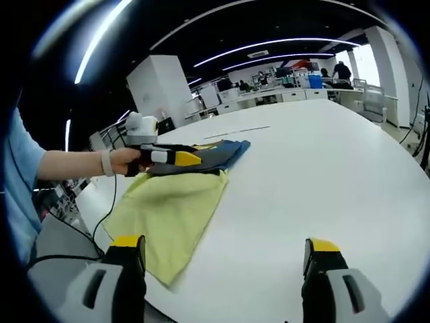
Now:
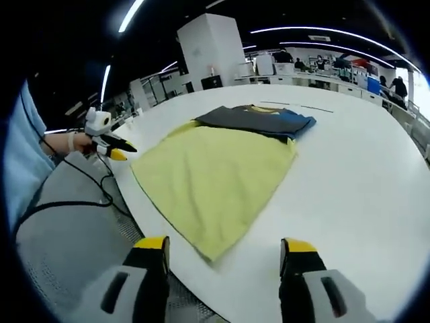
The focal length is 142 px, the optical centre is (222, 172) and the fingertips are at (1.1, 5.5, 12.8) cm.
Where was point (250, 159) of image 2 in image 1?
[188, 198]
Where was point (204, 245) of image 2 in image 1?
[160, 274]
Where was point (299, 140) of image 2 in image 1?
[232, 167]
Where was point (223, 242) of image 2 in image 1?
[173, 269]
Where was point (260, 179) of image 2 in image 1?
[198, 212]
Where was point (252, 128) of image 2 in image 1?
[191, 169]
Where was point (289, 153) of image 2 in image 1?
[221, 183]
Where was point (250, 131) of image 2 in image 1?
[189, 172]
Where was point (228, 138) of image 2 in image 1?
[173, 182]
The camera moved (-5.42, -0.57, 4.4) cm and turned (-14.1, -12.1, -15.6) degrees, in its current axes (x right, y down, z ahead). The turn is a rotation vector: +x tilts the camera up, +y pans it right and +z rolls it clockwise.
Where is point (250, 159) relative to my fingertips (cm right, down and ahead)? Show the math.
In image 1: (188, 198)
Lens distortion: small
Without the rotation = (188, 198) rotated by (14.1, 12.1, 15.6) degrees = (218, 157)
Shift in x = 218 - 250 = -32 px
Pixels from centre = 218 - 222 = -4 px
Depth = (focal length * move right - pixels from centre * move ahead) / shift = (142 * (-5.42) - (-4) * 4.4) / (-32) = (-769.64 - (-17.6)) / (-32) = -752.04 / (-32) = 23.5 cm
Right of the camera = (x - centre x) * depth / focal length = (250 - 222) * 23.5 / 142 = 4.6 cm
Down from the camera = (y - centre y) * depth / focal length = (159 - 172) * 23.5 / 142 = -2.2 cm
Offset = (right, down, depth) - fingertips = (4.6, -2.2, 23.5) - (1.1, 5.5, 12.8) = (3.5, -7.7, 10.7) cm
Between the fingers? no
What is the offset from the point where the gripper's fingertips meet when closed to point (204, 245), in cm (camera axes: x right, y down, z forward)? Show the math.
In image 1: (160, 274)
Lens distortion: too large to triangulate
Depth by eye ~ 13.3 cm
Right of the camera ~ -1.9 cm
Down from the camera ~ 7.6 cm
Offset = (right, down, depth) - fingertips = (-1.9, 7.6, 13.3) - (1.1, 5.5, 12.8) = (-3.0, 2.1, 0.5) cm
Between the fingers? no
